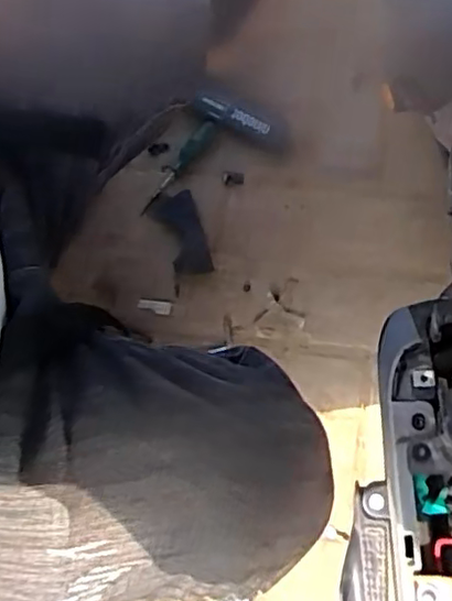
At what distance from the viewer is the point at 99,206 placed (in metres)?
0.83

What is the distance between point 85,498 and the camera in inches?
16.27

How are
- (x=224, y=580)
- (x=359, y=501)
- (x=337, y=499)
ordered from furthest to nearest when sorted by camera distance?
(x=337, y=499) → (x=359, y=501) → (x=224, y=580)

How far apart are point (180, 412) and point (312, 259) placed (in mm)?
411

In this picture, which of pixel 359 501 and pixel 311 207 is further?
pixel 311 207

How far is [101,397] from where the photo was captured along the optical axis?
0.45m

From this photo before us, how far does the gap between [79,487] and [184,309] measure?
402 mm

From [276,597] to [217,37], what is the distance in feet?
2.17

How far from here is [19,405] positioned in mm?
447

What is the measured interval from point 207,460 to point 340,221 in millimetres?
463

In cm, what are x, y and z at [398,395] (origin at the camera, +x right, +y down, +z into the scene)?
(13.1, 6.9, 50.2)

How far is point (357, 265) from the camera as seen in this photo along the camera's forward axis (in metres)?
0.79

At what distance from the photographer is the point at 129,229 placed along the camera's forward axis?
82.5 cm

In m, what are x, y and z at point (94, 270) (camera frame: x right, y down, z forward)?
(-0.160, -0.042, 0.823)

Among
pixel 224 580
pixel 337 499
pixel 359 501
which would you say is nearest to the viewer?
pixel 224 580

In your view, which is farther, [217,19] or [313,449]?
[217,19]

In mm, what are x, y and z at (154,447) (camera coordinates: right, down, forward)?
(-41, 85, 417)

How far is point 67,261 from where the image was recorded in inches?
32.55

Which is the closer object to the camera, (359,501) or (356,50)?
(359,501)

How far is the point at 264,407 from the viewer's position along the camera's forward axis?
0.42 meters

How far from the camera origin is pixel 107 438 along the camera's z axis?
43.0 cm

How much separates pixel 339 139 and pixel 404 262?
6.88 inches
